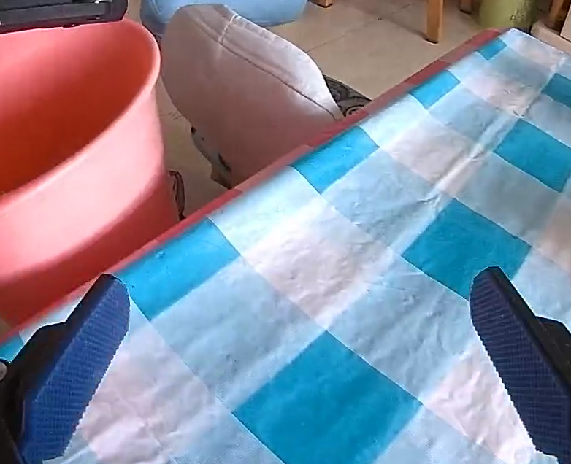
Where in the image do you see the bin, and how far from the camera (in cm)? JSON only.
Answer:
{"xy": [43, 144], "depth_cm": 34.5}

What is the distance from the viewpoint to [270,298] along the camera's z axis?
210 mm

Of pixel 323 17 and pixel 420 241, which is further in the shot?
pixel 323 17

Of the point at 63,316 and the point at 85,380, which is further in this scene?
the point at 63,316

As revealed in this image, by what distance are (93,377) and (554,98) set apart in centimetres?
38.4

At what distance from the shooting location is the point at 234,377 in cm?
18.5

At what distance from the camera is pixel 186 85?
41.9 centimetres

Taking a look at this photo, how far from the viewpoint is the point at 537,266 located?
219 mm

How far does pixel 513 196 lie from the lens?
0.251m

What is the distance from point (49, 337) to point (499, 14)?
5.200 feet

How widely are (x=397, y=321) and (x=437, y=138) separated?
140mm

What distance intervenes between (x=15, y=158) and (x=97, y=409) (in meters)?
0.260

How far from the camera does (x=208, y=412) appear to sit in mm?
174

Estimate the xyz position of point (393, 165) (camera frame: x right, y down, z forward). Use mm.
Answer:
(66, -40, 266)

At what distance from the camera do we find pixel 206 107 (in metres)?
0.402

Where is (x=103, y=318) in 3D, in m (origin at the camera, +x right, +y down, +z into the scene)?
(-0.044, 0.022, 0.102)

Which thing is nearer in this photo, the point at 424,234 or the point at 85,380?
the point at 85,380

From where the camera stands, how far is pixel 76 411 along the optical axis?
0.085m

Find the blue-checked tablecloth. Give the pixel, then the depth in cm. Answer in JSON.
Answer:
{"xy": [342, 298], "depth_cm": 21.0}
